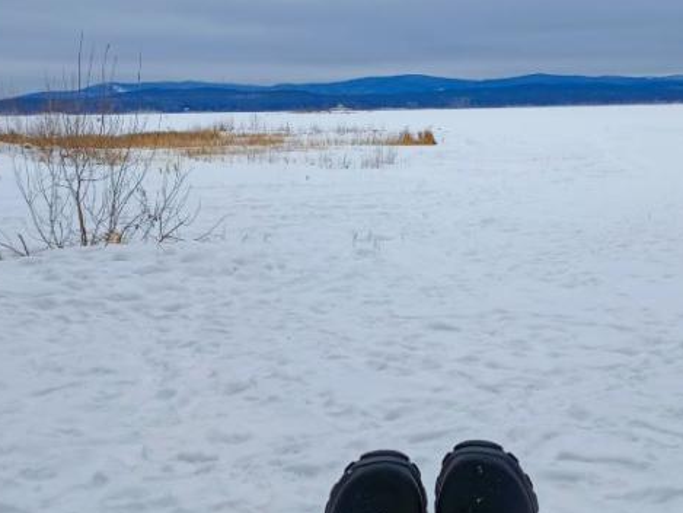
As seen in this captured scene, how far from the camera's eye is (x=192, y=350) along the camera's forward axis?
175 inches

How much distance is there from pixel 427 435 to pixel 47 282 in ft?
12.0

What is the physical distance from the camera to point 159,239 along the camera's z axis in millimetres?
7354

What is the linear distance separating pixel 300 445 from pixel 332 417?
31cm

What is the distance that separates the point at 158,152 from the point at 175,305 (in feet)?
47.5

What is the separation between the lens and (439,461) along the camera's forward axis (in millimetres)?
2969

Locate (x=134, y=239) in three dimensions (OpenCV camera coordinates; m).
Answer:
(-2.06, -0.16, 7.66)

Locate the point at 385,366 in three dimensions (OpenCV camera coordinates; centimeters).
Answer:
(25, 63, 410)

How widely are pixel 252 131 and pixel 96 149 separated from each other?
23994 millimetres

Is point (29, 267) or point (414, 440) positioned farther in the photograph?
point (29, 267)

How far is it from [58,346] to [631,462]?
3337 millimetres

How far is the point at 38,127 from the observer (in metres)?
7.59

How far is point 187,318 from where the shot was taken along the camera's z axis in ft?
16.6

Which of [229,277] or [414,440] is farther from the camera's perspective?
[229,277]

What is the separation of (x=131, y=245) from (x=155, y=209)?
8.27 ft

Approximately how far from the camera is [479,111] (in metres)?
72.5

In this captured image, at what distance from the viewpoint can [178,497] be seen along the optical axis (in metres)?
2.81

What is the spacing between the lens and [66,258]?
6.47 metres

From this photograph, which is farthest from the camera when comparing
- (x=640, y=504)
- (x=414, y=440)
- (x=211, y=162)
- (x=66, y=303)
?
(x=211, y=162)

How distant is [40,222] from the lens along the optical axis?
8455 mm

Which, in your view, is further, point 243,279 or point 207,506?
point 243,279

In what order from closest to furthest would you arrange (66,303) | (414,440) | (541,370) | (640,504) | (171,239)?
(640,504), (414,440), (541,370), (66,303), (171,239)

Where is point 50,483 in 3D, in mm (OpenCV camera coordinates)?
(-1119, 886, 2955)
